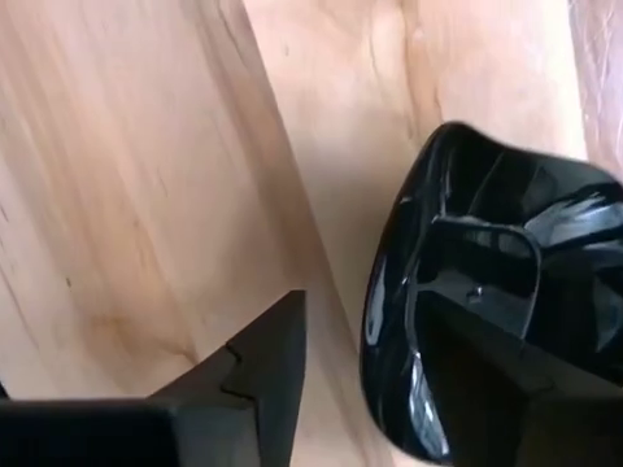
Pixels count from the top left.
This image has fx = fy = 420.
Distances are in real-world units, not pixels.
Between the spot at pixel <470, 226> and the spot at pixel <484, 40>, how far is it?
6.0 centimetres
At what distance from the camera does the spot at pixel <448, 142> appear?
8.7 centimetres
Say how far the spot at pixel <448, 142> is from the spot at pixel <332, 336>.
6.6 centimetres
